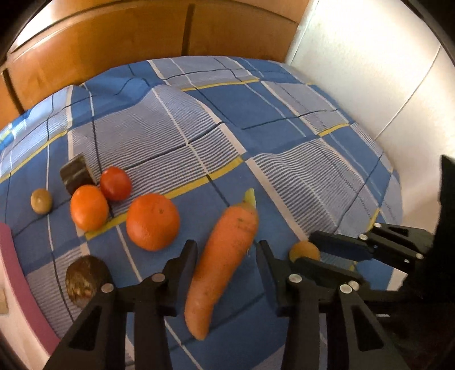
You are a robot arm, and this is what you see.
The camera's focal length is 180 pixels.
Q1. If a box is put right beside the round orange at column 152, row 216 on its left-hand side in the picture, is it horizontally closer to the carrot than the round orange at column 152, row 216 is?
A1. no

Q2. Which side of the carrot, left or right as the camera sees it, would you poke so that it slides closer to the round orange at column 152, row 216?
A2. right

